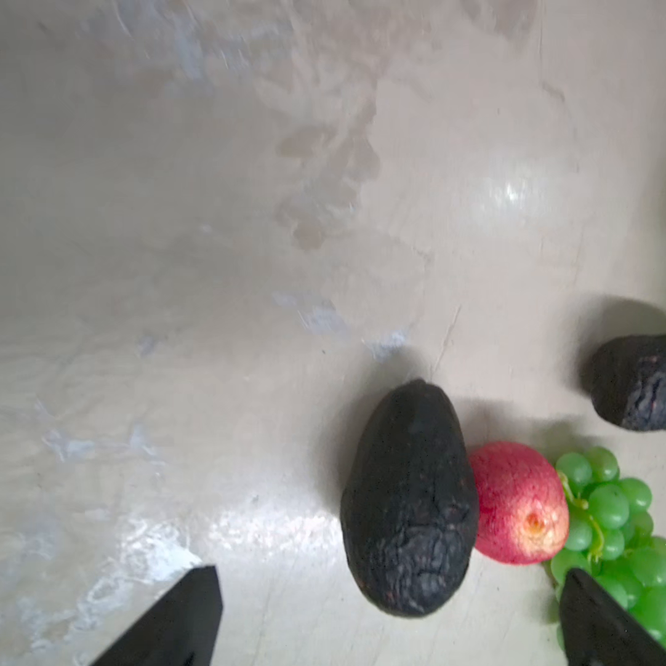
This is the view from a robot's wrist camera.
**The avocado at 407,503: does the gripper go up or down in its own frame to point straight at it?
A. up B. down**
B

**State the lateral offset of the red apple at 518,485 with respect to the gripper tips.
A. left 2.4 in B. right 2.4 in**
B

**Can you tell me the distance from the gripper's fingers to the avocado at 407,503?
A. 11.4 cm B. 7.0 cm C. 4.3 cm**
B

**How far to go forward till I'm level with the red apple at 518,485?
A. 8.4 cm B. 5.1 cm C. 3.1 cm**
A

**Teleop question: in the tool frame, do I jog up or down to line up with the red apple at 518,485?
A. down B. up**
A

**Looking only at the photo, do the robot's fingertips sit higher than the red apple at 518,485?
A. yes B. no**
B

